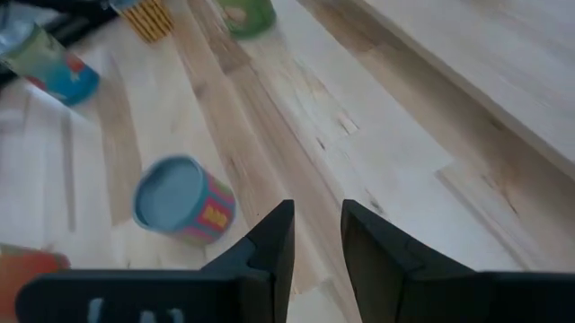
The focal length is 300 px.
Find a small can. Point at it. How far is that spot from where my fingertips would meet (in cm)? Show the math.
Where the fingertips would meet: at (319, 214), depth ≈ 10.9 cm
Small can: at (184, 202), depth ≈ 22.7 cm
Ahead = object depth - fingertip depth = 22.7 - 10.9 = 11.8 cm
Right of the fingertips ≈ -9.3 cm
Down from the fingertips ≈ 1.1 cm
Distance = √(ahead² + right² + down²) = √(11.8² + (-9.3)² + 1.1²) = 15.1 cm
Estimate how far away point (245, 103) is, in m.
0.328
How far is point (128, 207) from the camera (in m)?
0.307
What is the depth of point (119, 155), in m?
0.349
